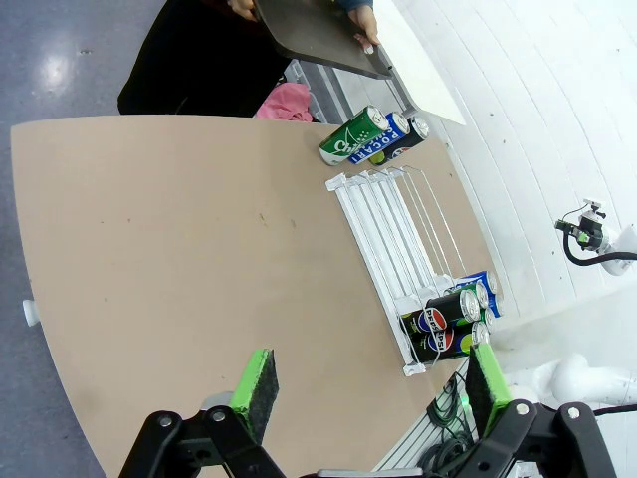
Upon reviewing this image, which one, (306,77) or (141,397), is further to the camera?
(306,77)

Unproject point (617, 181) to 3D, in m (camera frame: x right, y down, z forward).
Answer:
(1.603, -0.325, 1.427)

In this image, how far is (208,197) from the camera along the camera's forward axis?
455mm

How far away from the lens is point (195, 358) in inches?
14.70

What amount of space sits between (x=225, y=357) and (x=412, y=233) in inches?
20.19

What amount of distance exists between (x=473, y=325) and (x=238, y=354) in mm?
376

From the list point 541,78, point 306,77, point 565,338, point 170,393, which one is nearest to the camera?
point 170,393

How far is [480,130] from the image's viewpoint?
191.1 centimetres

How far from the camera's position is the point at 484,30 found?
1738mm

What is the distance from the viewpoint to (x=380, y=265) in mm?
651

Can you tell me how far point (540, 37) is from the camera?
153.3 centimetres

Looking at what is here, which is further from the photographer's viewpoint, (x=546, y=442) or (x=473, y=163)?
(x=473, y=163)

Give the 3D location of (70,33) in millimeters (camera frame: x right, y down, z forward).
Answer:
(-1142, -967, 1177)

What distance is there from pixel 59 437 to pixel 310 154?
3.670ft

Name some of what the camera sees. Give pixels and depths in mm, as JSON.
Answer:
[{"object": "Pepsi cans", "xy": [437, 324], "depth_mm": 569}]

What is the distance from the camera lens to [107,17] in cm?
133.9

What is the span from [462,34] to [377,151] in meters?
1.757

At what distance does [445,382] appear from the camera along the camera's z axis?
27.37 inches
